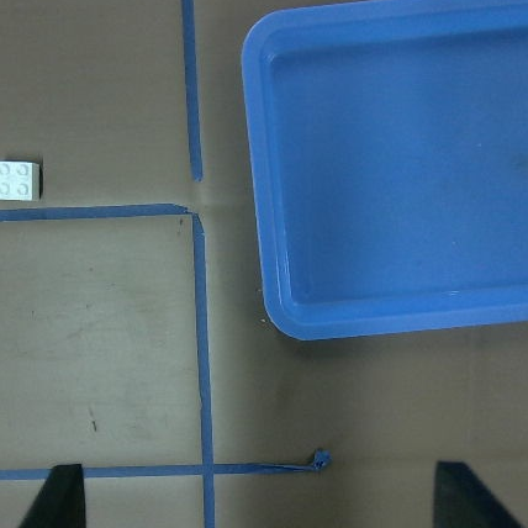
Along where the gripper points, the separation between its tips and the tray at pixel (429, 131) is 343 mm.
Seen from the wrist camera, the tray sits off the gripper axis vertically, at 132 mm up.
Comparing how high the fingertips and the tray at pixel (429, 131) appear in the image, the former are lower.
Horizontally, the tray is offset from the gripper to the right.
